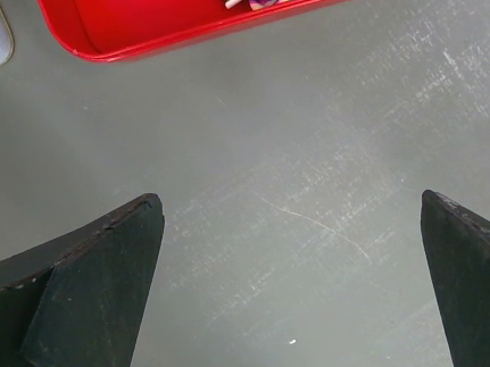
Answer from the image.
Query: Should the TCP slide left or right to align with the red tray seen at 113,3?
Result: left
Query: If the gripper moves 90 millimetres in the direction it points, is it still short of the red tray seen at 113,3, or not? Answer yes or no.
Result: yes
